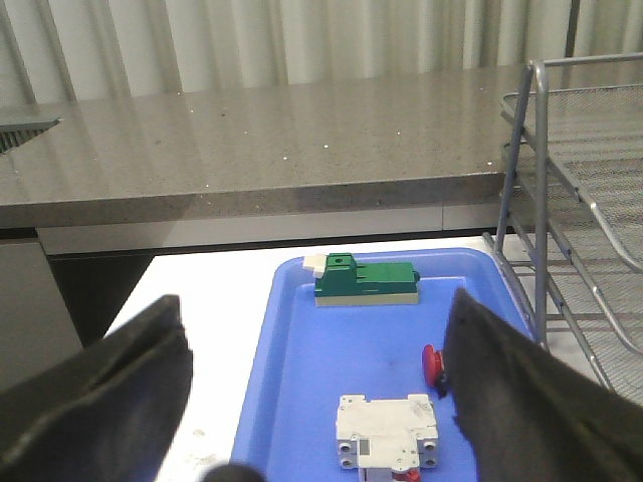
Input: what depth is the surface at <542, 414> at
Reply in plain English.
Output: Roughly 7.5 centimetres from the viewpoint.
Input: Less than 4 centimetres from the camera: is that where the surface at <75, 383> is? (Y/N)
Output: N
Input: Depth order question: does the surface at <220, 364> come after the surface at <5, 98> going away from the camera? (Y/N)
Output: N
